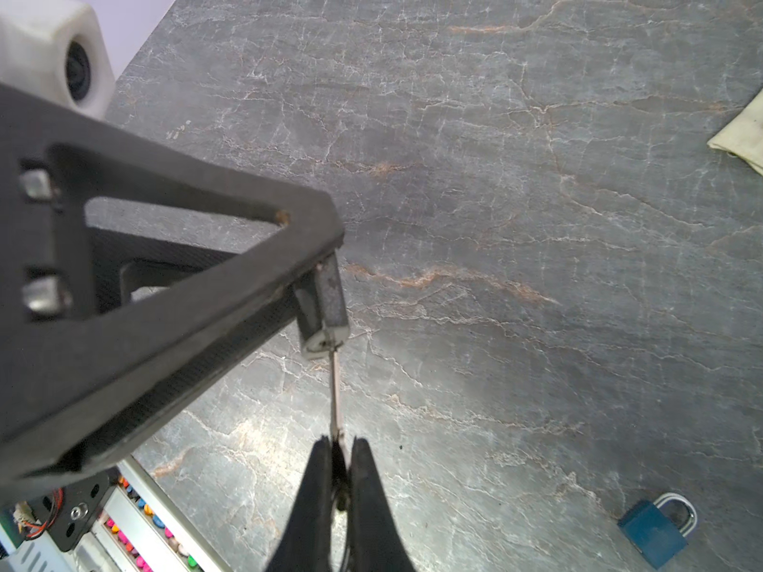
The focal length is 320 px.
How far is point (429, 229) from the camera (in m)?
0.289
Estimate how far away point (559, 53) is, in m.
0.307
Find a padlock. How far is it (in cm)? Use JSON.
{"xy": [645, 525], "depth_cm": 19.7}
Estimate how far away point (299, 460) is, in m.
0.263
